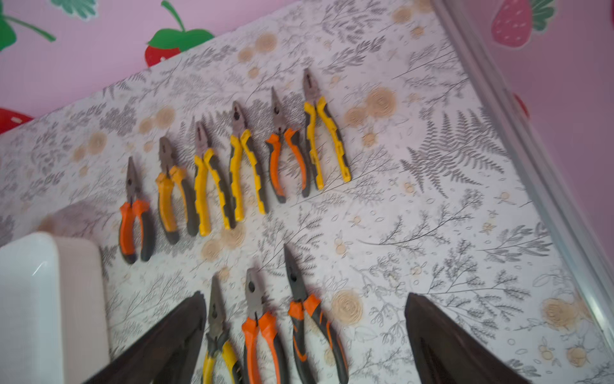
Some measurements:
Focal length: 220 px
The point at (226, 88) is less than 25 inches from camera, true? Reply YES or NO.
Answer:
YES
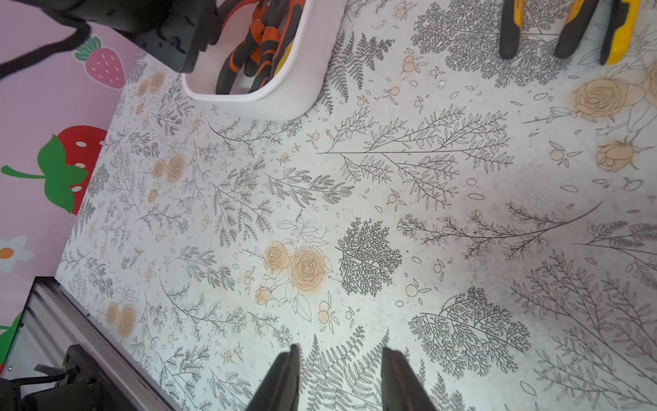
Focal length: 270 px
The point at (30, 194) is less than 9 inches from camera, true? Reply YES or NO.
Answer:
NO
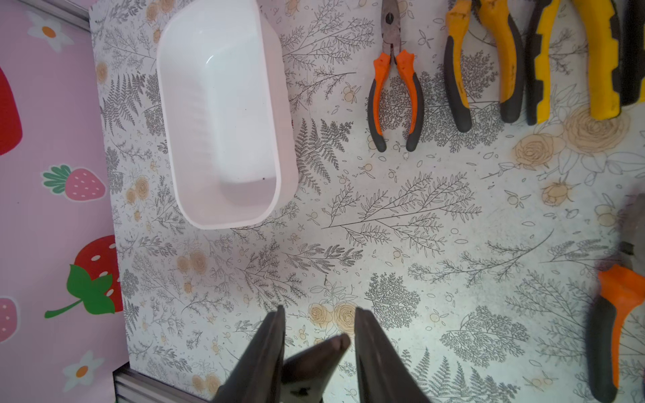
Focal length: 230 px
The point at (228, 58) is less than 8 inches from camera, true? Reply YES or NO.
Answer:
NO
